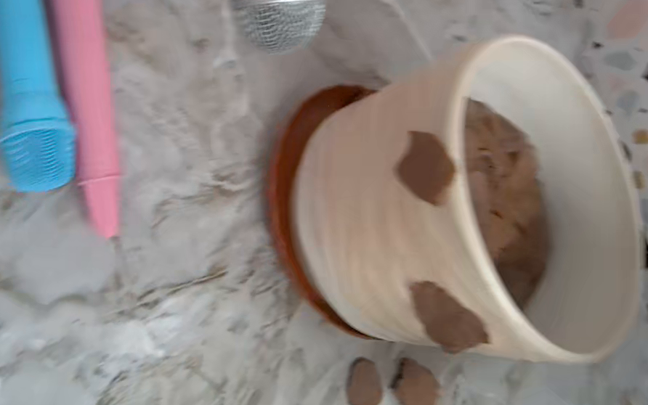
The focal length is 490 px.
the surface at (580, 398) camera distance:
67.5 centimeters
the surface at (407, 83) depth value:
34.8 centimeters
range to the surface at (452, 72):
32.2 centimeters
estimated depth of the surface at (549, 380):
64.1 centimeters
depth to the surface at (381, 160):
33.4 centimeters
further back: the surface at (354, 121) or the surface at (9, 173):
the surface at (354, 121)
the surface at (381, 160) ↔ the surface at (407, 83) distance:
5.4 centimeters
